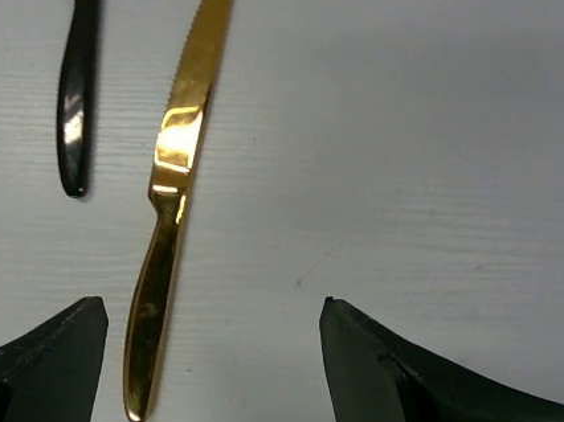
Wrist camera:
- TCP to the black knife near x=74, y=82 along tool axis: 13.1 cm.
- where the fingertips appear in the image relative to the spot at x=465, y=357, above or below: Above.
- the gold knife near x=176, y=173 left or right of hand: Left.
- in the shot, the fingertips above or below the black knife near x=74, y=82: Below.
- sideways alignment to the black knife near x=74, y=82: 6.4 cm left.
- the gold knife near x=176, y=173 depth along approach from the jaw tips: 9.4 cm.
